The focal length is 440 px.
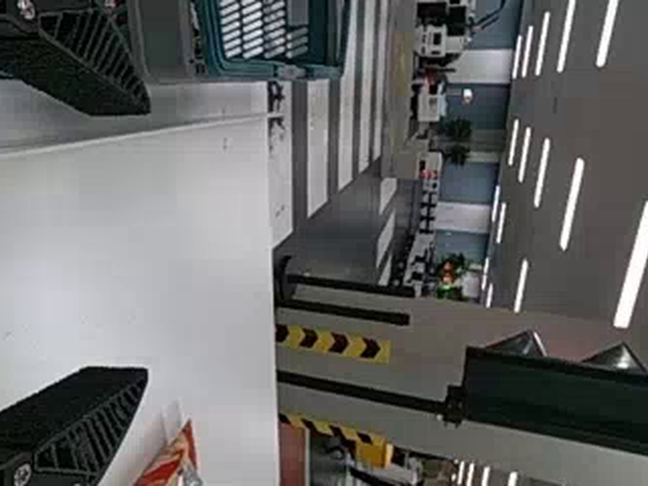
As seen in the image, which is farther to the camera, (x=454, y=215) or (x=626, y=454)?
(x=454, y=215)

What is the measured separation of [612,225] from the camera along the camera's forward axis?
4.52 m

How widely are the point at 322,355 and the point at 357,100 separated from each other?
295.8 centimetres

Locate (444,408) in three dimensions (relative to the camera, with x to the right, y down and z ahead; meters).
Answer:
(0.466, 0.641, 1.711)

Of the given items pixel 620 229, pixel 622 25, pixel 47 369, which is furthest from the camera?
pixel 622 25

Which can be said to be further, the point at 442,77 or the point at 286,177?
the point at 442,77

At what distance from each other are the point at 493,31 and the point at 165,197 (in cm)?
1540.3

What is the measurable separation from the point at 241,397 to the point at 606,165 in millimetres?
5413

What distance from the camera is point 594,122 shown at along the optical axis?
215.42 inches

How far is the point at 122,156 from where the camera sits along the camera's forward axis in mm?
395

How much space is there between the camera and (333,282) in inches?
118.63

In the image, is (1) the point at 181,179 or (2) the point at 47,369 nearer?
(2) the point at 47,369

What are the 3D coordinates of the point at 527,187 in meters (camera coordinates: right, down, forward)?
(4.333, -1.190, 9.430)

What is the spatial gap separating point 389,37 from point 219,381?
639.2cm

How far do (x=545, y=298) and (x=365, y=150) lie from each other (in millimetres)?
3812

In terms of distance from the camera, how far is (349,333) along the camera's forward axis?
282.7 centimetres

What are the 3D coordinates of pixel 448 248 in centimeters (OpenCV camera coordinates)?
(436.5, 17.8, 1555.2)

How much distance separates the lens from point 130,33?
0.717 feet

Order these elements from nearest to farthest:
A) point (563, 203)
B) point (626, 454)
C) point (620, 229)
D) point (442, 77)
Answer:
point (626, 454)
point (620, 229)
point (563, 203)
point (442, 77)

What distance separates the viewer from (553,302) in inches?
248.37

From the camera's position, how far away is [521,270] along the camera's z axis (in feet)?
29.04

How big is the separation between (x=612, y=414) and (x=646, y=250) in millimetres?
2711

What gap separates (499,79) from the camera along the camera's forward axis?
13.75 meters
